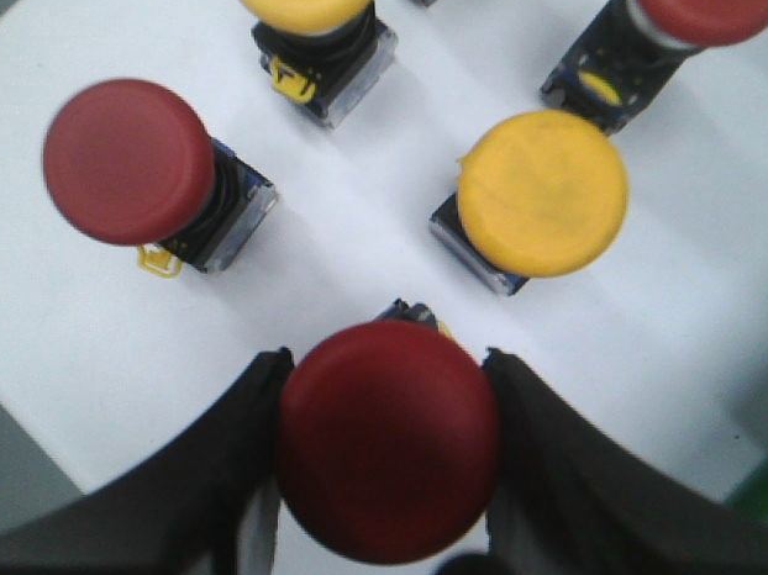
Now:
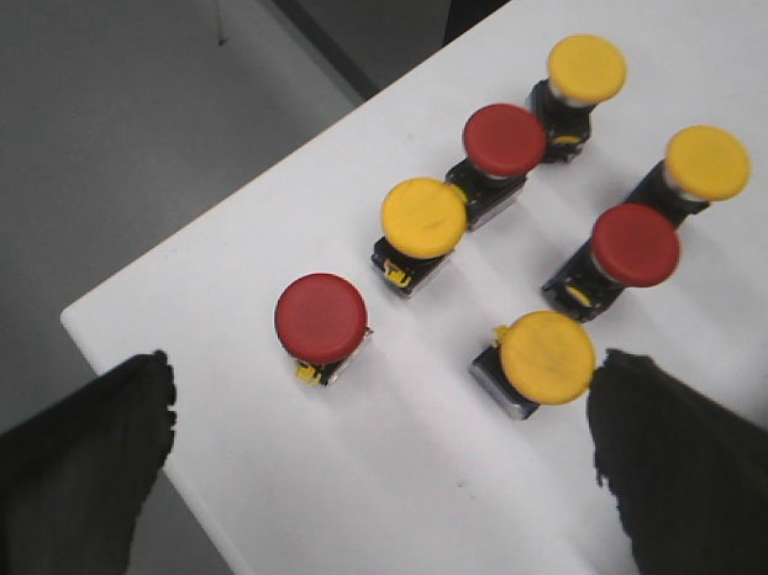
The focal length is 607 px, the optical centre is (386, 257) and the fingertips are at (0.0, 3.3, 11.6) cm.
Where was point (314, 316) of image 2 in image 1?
[109, 164]
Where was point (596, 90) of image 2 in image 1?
out of view
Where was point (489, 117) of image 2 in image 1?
out of view
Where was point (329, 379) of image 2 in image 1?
[206, 263]
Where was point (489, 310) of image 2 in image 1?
[457, 132]
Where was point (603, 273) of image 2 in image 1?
[648, 30]
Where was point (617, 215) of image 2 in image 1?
out of view
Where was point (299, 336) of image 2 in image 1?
[87, 203]
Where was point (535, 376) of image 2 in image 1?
[516, 231]
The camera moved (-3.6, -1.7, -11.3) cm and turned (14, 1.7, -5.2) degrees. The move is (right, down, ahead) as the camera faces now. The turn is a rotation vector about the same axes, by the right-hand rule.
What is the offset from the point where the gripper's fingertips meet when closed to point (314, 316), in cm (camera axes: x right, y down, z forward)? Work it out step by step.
Same point in image 1: (109, 164)
Lens distortion: small
Without the rotation = (109, 164) rotated by (-14, -1.7, 5.2) degrees = (93, 287)
Disparity in x = 93 - 314 = -221 px
Pixels from centre = 93 - 386 = -293 px
Depth = (focal length * move right - pixels from centre * move ahead) / disparity = (607 * (-3.6) - (-293) * (-11.3)) / (-221) = (-2185.2 - 3310.9) / (-221) = -5496.1 / (-221) = 24.9 cm
Right of the camera = (x - centre x) * depth / focal length = (314 - 386) * 24.9 / 607 = -3.0 cm
Down from the camera = (y - centre y) * depth / focal length = (316 - 257) * 24.9 / 607 = 2.4 cm
From the fingertips = (right, down, depth) - fingertips = (-3.0, 2.4, 24.9) - (0.0, 3.3, 11.6) = (-3.0, -0.9, 13.3) cm
Between the fingers? no
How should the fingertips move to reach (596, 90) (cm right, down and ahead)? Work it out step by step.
Same point in image 1: out of view, so can't triangulate
Depth ≈ 29.0 cm
Right of the camera = (x - centre x) * depth / focal length = (596 - 386) * 29.0 / 607 = 10.0 cm
Down from the camera = (y - centre y) * depth / focal length = (90 - 257) * 29.0 / 607 = -8.0 cm
From the fingertips = (right, down, depth) - fingertips = (10.0, -8.0, 29.0) - (0.0, 3.3, 11.6) = (10.0, -11.3, 17.4) cm
Between the fingers? no
